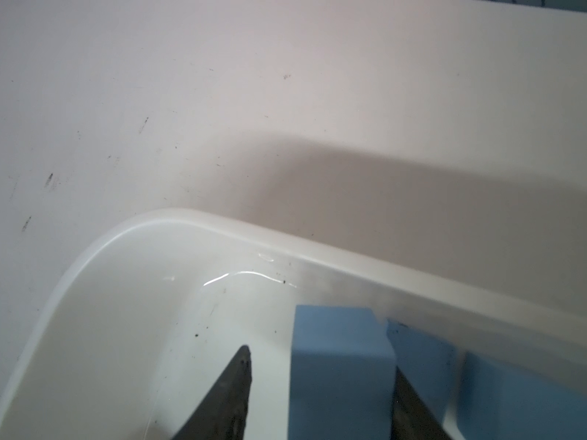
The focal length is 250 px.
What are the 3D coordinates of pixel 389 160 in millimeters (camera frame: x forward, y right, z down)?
(139, 56, -32)

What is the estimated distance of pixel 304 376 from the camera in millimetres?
71

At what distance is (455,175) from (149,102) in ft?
0.735

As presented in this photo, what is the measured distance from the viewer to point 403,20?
0.159 meters

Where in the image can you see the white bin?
[227, 224]

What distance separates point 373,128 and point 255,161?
0.077 m

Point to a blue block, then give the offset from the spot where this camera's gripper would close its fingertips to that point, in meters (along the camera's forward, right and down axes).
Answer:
(341, 362), offset (-0.025, 0.006, -0.012)

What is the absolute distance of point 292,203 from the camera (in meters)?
0.150

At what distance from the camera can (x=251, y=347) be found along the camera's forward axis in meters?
0.134

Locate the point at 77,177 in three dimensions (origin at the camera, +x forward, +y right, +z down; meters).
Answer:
(0.204, -0.167, -0.031)

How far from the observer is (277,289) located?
13.6 centimetres

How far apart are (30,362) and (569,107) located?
0.259 metres

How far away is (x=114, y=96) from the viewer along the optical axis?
21.6 centimetres

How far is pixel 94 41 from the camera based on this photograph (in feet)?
0.792

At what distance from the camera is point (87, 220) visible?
0.628 feet

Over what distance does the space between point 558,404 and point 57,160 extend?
328mm

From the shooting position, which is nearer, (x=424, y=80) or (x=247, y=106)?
(x=424, y=80)

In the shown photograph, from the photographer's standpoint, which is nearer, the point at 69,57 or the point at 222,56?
the point at 222,56

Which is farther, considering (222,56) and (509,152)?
(222,56)
